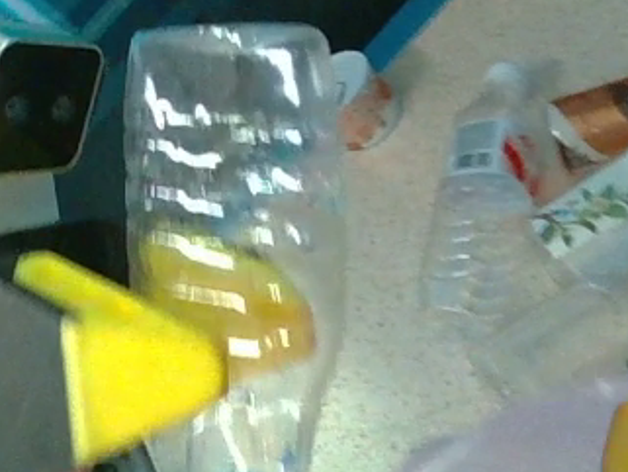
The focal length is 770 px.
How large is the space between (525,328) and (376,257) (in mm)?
154

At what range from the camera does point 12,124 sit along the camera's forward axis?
0.211 metres

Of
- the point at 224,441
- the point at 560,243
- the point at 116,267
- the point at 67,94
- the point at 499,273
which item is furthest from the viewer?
the point at 499,273

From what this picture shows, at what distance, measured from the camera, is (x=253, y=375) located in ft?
0.638

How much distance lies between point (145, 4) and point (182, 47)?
545mm

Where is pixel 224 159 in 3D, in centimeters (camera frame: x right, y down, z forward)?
(-2.2, -1.9, 18.7)

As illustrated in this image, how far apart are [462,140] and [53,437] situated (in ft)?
1.499

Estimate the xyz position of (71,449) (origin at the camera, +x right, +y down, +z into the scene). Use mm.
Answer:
(-56, 49, 178)

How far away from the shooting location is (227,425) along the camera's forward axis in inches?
7.85

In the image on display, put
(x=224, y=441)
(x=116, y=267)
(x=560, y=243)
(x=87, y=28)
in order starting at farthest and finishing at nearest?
(x=87, y=28) > (x=560, y=243) > (x=116, y=267) > (x=224, y=441)

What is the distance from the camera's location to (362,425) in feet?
1.923

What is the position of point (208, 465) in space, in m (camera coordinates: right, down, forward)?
(-0.028, 0.060, 0.207)

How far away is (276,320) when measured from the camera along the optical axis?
0.192 m

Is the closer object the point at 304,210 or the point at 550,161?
the point at 304,210

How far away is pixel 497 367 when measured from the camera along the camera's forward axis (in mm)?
541

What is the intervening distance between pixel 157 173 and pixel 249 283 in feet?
0.120

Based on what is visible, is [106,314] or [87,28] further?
[87,28]

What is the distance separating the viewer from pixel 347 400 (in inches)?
23.78

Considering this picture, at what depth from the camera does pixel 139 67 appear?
7.56 inches

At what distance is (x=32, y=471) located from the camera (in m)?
0.185

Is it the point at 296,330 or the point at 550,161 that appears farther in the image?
the point at 550,161

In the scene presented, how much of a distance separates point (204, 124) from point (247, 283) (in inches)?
1.59

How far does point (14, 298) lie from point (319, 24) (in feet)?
2.145
